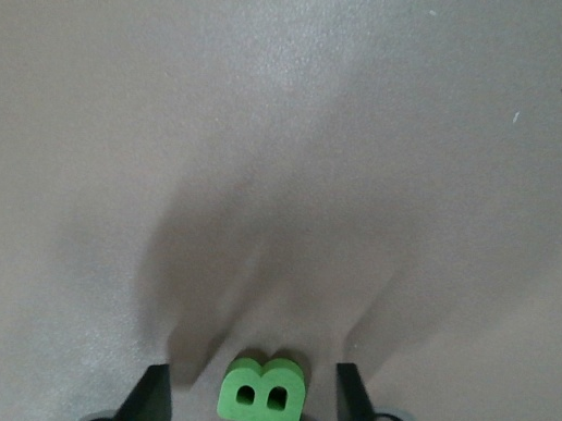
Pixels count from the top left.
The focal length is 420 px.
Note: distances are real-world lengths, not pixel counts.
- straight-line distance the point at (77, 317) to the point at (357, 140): 5 inches.
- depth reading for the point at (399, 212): 6 inches.
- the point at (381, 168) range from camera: 6 inches.
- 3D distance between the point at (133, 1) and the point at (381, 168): 4 inches.
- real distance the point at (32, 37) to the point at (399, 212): 5 inches.
